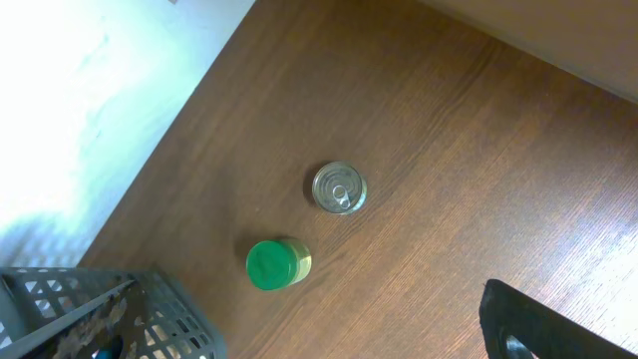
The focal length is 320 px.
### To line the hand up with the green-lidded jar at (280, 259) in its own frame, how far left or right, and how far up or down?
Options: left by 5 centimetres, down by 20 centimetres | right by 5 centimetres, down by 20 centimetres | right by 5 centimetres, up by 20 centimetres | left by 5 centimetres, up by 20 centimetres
left by 5 centimetres, down by 20 centimetres

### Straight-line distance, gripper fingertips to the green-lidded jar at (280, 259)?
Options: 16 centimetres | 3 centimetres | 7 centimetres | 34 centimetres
34 centimetres

